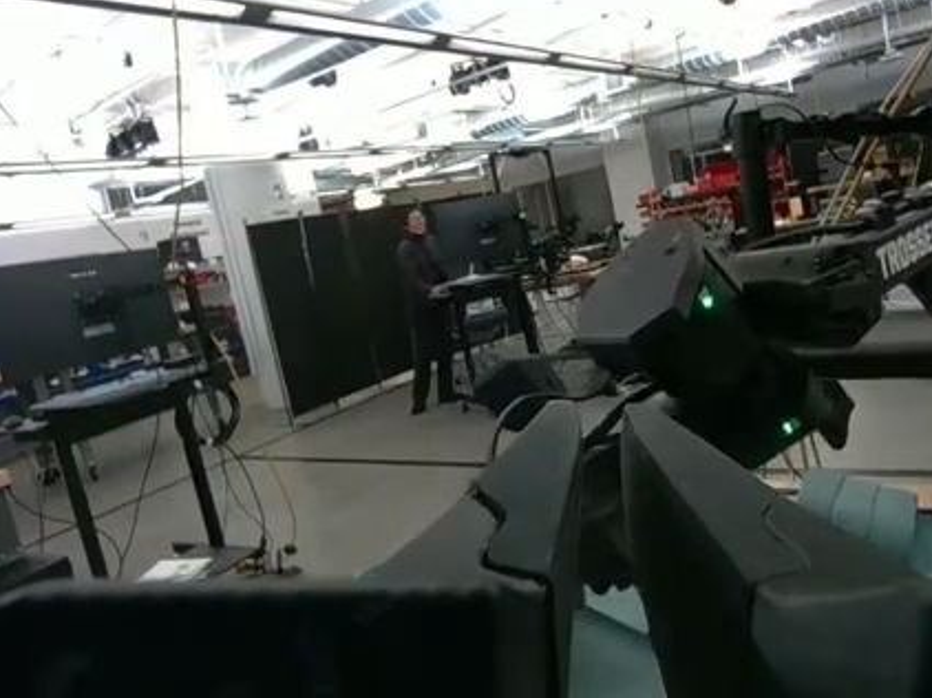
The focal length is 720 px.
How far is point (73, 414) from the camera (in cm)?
272.2
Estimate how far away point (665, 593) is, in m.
0.09
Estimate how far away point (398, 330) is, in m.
5.75
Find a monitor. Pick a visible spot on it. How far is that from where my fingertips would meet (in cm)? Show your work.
Where the fingertips would meet: pixel (600, 432), depth ≈ 11.0 cm
Monitor: pixel (98, 301), depth ≈ 282.9 cm
Ahead = object depth − fingertip depth = 282.9 − 11.0 = 271.9 cm
Right of the fingertips ≈ -174.6 cm
Down from the fingertips ≈ -4.4 cm
Straight-line distance = √(ahead² + right² + down²) = √(271.9² + (-174.6)² + (-4.4)²) = 323.2 cm
